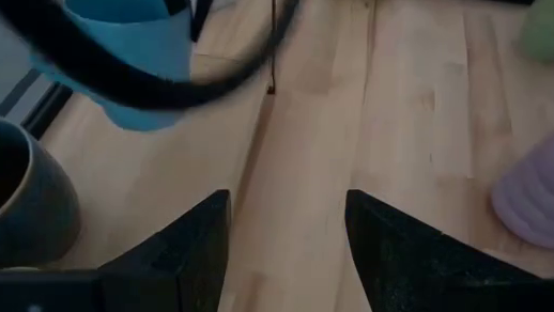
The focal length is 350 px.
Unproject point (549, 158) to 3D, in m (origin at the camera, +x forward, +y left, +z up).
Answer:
(0.300, -0.230, -0.002)

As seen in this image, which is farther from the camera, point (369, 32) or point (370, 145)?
point (369, 32)

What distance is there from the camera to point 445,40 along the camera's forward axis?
0.534m

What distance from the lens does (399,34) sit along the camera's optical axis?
1.767ft

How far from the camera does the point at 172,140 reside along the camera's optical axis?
371mm

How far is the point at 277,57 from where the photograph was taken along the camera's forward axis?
507 mm

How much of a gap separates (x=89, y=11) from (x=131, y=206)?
0.580 ft

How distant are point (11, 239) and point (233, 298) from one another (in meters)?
0.192

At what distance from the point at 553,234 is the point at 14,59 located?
2.257 meters

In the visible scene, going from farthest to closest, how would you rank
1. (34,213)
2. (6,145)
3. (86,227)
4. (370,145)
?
(370,145) → (86,227) → (6,145) → (34,213)

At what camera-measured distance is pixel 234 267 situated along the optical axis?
13.64 inches

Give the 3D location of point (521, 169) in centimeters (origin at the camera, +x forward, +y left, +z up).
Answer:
(32.9, -22.7, -1.2)

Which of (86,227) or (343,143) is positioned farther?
(343,143)

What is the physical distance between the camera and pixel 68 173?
1.140ft

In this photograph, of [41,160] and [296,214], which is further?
[296,214]

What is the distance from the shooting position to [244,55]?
0.510 meters

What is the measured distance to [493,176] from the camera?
41.0 centimetres

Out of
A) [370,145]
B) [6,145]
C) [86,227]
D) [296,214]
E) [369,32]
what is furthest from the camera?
[369,32]

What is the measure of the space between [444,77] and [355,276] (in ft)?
1.028

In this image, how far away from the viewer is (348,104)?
0.462 metres

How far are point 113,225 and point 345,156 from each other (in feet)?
0.867

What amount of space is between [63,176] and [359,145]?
0.317 metres

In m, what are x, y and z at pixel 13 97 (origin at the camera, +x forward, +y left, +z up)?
(1.613, 1.287, 0.285)
